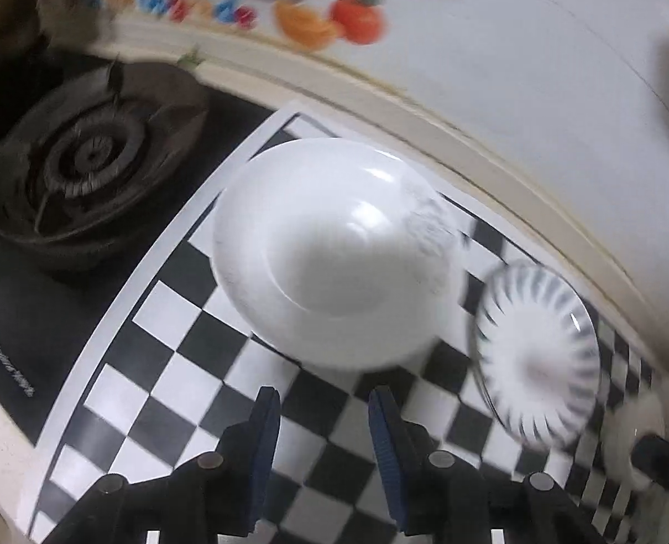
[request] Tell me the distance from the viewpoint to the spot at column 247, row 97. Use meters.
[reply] about 0.317 m
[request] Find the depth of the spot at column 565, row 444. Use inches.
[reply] about 9.3 in
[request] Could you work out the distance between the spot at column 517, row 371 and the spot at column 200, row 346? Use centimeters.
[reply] about 25.9 cm
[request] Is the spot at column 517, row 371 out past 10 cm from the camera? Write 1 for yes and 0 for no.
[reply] 1
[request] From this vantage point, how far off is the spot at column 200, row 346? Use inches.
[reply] about 8.4 in
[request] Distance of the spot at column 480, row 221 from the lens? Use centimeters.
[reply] about 31.3 cm
